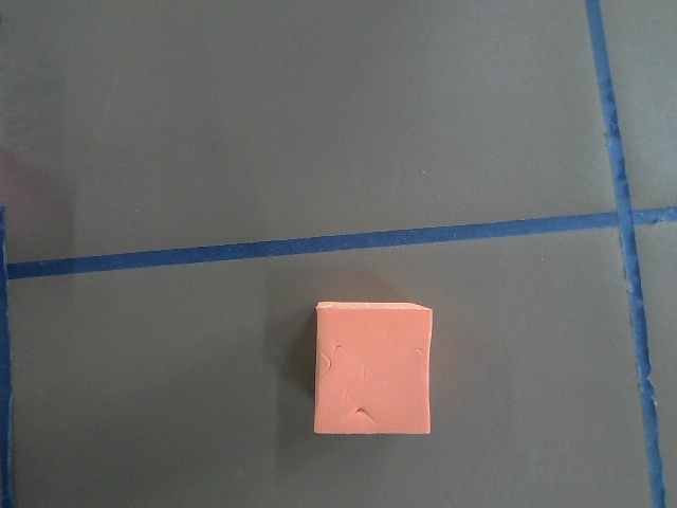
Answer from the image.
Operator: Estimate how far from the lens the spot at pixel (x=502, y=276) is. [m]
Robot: 0.307 meters
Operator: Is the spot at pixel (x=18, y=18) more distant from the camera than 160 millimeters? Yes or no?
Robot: yes
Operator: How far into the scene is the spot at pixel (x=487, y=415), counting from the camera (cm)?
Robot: 30.3 centimeters
